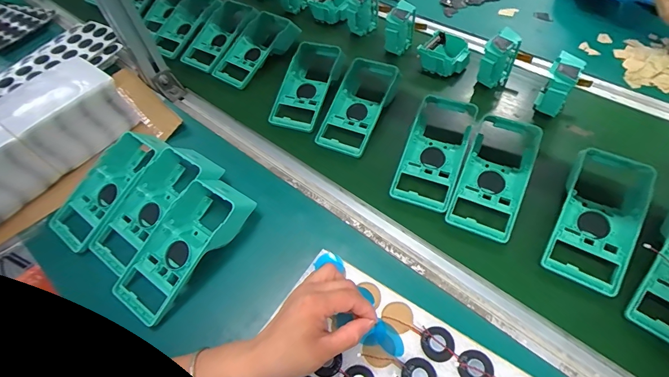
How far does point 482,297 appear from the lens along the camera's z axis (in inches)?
16.32

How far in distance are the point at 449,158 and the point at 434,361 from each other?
0.895ft

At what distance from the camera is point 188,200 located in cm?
48.3

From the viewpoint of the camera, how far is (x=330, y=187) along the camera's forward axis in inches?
20.85

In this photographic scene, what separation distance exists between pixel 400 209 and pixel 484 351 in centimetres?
20.9

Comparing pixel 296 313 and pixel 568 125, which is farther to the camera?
pixel 568 125

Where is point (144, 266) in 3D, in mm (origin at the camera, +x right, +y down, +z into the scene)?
(-240, 98, 455)

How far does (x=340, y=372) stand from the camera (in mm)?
369

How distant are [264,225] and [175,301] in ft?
0.461

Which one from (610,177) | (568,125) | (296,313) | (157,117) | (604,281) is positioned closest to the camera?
(296,313)

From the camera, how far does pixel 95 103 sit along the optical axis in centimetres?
55.0

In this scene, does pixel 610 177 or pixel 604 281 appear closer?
pixel 604 281

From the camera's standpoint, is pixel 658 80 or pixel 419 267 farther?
pixel 658 80

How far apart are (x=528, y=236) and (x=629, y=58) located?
1.465ft

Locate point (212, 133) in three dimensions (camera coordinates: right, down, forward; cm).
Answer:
(-21.3, -9.6, 62.6)

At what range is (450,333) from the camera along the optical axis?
1.263 feet

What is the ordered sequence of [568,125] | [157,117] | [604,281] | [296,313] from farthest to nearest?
[157,117]
[568,125]
[604,281]
[296,313]

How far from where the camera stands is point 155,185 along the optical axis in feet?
1.730

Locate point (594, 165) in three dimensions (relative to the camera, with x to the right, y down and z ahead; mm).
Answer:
(355, -31, 491)

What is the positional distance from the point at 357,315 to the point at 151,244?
29.3 cm

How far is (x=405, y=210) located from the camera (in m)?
0.509

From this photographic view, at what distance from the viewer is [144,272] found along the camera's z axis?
0.451 meters

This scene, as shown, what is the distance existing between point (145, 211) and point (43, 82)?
0.972 ft
